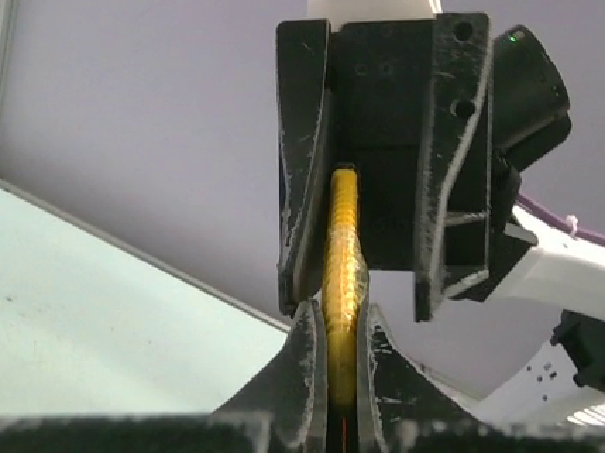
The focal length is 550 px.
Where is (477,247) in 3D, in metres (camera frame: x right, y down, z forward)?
(0.071, 0.009, 0.217)

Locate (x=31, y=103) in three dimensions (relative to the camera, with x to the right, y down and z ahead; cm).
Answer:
(-41.0, -18.6, 87.4)

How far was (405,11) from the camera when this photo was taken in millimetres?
243

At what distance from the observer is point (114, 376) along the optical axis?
0.697 meters

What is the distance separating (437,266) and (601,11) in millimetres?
610

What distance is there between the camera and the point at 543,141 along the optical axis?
310 millimetres

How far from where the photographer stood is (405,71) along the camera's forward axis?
230mm

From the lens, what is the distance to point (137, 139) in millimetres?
858

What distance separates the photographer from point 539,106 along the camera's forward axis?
28.5 cm

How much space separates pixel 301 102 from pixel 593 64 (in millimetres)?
592

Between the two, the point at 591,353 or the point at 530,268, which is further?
the point at 591,353

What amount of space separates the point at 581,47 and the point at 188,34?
51.4cm

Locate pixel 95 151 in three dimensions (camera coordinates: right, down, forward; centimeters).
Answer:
(-32.0, -11.6, 88.7)

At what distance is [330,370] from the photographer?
9.4 cm

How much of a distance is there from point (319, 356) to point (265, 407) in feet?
0.074

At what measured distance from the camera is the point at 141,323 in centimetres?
77.8

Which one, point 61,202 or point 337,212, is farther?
point 61,202

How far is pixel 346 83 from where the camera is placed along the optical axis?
0.238m

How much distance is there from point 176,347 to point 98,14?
0.470 meters

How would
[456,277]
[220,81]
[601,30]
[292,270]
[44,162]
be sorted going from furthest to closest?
[44,162], [220,81], [601,30], [456,277], [292,270]

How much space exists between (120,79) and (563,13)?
23.88 inches

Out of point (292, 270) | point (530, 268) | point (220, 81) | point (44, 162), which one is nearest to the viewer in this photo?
point (292, 270)

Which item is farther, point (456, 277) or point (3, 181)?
point (3, 181)
